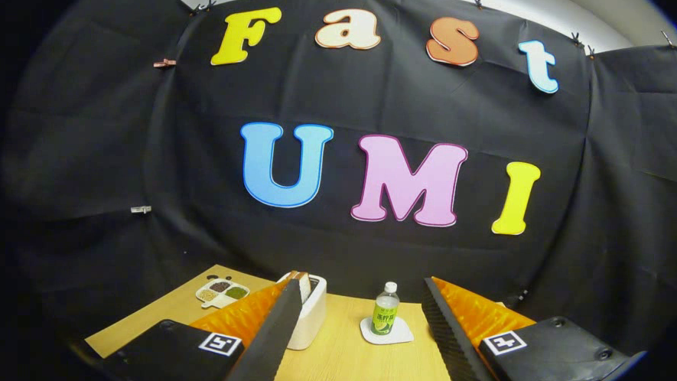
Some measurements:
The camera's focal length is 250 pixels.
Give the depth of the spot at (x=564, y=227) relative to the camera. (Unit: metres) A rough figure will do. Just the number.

0.70

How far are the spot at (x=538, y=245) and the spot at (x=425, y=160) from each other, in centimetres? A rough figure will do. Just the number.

64

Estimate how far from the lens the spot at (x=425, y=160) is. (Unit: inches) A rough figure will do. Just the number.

30

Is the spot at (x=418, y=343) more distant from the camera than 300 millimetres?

Yep

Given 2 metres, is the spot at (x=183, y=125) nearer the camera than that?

Yep

